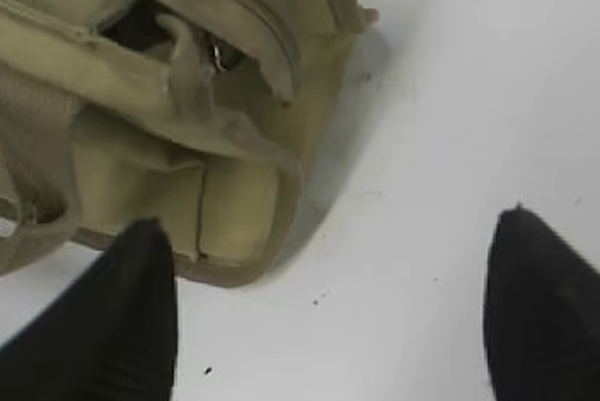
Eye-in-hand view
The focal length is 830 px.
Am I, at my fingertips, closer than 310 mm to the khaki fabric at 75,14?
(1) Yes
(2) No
(1) Yes
